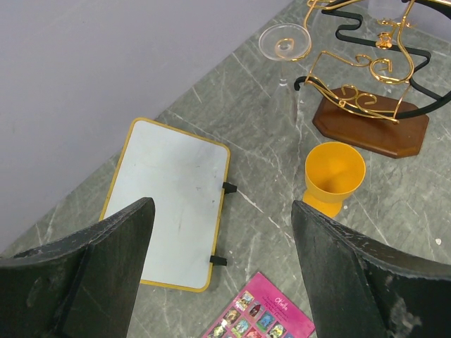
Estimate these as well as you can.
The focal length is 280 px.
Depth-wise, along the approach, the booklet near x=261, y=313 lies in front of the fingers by 3.8 centimetres.
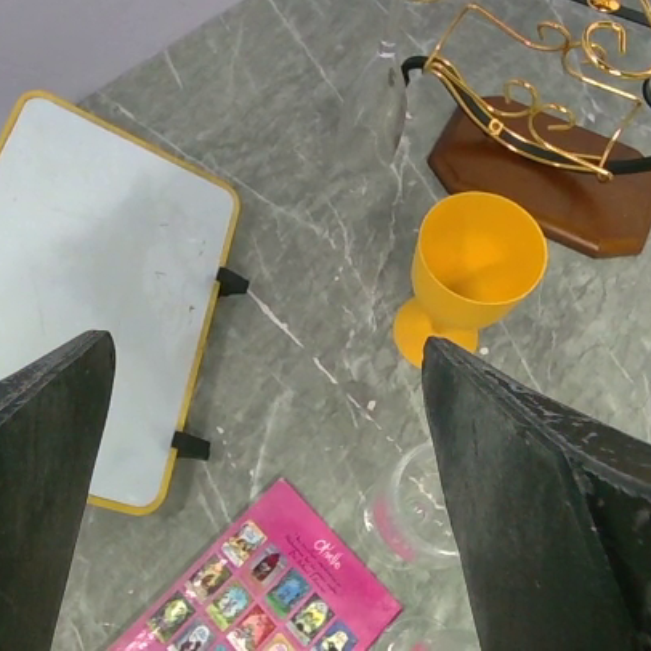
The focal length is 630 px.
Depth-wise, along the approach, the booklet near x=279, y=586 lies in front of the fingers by 3.9 centimetres.
